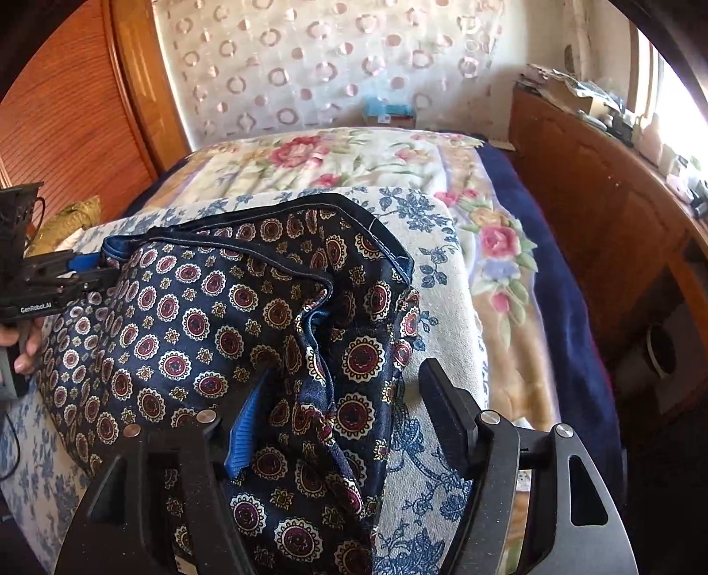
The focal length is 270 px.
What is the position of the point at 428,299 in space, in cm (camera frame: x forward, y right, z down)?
(14.7, 4.5, 0.4)

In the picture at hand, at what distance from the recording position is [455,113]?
1.415 metres

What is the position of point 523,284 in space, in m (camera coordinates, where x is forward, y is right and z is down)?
(0.468, 0.356, -0.017)

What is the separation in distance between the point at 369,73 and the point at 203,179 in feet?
4.147

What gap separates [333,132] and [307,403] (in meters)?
1.203

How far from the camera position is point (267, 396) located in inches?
3.71

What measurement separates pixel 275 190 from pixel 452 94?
4.727 feet

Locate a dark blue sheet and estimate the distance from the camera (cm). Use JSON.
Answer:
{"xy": [571, 310], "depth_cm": 40.7}

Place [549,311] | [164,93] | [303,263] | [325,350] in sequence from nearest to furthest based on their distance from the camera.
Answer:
[325,350], [303,263], [549,311], [164,93]

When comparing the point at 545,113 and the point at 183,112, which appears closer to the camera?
the point at 545,113

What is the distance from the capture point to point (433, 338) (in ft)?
0.433

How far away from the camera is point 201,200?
0.811 meters

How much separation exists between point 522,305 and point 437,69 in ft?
5.368

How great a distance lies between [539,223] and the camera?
1.937ft

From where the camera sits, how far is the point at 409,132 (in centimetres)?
102.6

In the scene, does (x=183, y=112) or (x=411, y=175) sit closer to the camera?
(x=411, y=175)

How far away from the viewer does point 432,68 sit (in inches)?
47.59

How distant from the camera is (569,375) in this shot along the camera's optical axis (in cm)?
32.4
